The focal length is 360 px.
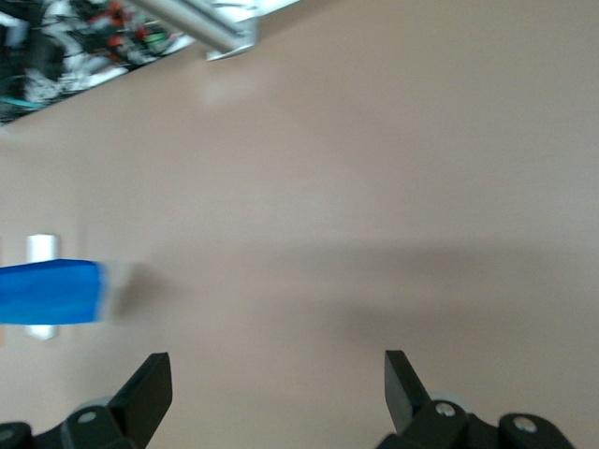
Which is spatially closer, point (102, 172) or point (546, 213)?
point (546, 213)

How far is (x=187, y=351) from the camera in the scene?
1.838ft

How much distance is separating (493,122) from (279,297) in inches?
12.02

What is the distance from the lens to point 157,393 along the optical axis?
135 mm

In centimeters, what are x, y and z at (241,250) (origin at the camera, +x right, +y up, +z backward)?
(-8.3, -3.3, -50.0)

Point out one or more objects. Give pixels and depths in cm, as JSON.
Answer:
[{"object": "towel", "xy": [47, 293], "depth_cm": 53.3}]

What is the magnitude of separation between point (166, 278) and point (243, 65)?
354 millimetres

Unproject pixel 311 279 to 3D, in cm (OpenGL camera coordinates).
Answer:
(1.1, -6.3, -43.1)

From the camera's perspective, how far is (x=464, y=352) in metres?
0.332

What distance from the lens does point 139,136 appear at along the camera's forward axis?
65.0 centimetres

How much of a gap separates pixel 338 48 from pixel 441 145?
6.80 inches

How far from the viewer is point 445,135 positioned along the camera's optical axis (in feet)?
1.134

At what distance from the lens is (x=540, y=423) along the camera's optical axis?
0.306ft

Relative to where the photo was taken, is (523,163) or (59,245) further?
(59,245)

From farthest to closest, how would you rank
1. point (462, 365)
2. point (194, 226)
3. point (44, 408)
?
point (44, 408), point (194, 226), point (462, 365)

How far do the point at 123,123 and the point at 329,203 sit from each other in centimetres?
48.9

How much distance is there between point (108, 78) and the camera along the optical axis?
0.716 metres

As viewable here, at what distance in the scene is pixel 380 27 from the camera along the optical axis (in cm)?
38.8
